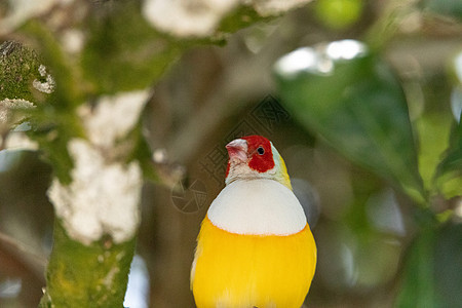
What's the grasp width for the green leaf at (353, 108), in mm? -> Around 36mm
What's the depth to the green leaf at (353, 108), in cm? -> Around 35.2cm
